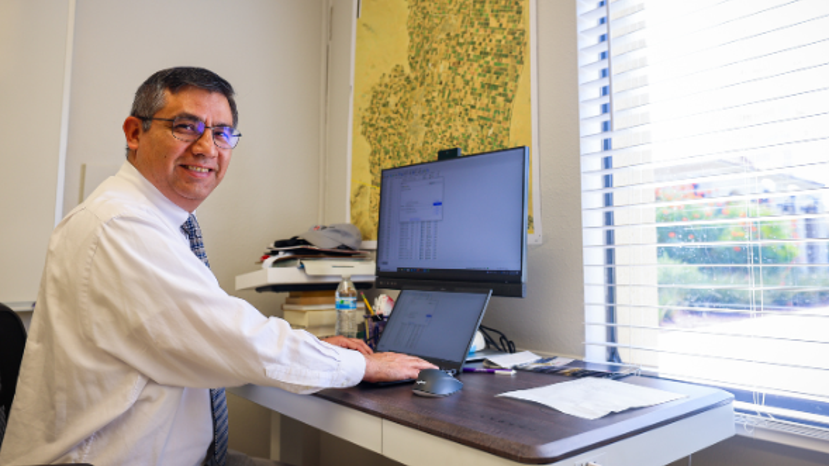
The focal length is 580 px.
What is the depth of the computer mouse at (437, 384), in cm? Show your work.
Edges: (413, 385), (463, 385)
True size ≈ 10.1 cm
Apparent size = 463 - 413 = 50 px
Depth = focal length * true size / apparent size = 580 * 10.1 / 50 = 117.2 cm
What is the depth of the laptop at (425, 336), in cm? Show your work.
Edges: (392, 310), (475, 333)
True size ≈ 22.6 cm
Apparent size = sqrt((475 - 392)^2 + (333 - 310)^2) = 86 px
Depth = focal length * true size / apparent size = 580 * 22.6 / 86 = 152.4 cm
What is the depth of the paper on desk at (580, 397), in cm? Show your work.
Edges: (497, 395), (684, 395)
True size ≈ 36.0 cm
Apparent size = 684 - 497 = 187 px
Depth = focal length * true size / apparent size = 580 * 36.0 / 187 = 111.7 cm
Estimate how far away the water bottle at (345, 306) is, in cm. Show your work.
Edges: (346, 274), (347, 337)
True size ≈ 20.1 cm
Apparent size = sqrt((347 - 346)^2 + (337 - 274)^2) = 63 px
Depth = focal length * true size / apparent size = 580 * 20.1 / 63 = 185.0 cm
